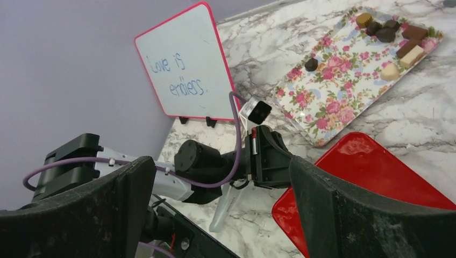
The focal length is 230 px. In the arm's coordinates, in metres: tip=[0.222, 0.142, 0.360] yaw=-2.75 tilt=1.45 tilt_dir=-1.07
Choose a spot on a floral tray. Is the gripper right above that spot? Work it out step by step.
Floral tray: at (323, 97)
Going straight down, the gripper lands at: (363, 225)
Gap right in the picture: about -0.007 m
Gap up in the picture: about 0.267 m
Picture right, in the arm's axes = (cos(yaw), sin(yaw)) = (cos(-2.75), sin(-2.75)) = (-0.924, -0.382)
Picture up, in the arm's axes = (-sin(yaw), cos(yaw)) = (0.382, -0.924)
Move = gap right * picture right + gap up * picture up = -0.007 * (-0.924, -0.382) + 0.267 * (0.382, -0.924) = (0.108, -0.244) m
New position = tip + move = (0.222, 0.142) + (0.108, -0.244) = (0.330, -0.102) m
Distance to move = sqrt(0.108^2 + (-0.244)^2) = 0.267 m
Lined up (within 0.02 m)? 0.267 >= 0.02, so no
